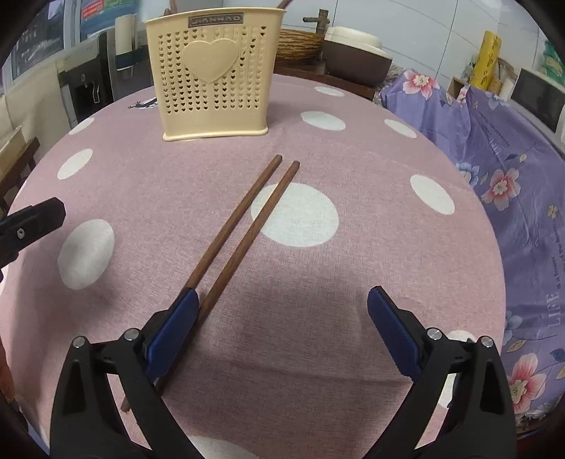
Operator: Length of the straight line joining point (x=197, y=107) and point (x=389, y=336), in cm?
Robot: 26.2 centimeters
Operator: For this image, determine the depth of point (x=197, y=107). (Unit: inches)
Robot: Around 7.9 inches.
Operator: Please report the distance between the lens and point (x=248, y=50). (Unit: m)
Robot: Roughly 0.156 meters from the viewpoint.
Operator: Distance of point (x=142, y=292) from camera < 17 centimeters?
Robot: yes
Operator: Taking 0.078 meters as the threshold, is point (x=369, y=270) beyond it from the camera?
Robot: yes
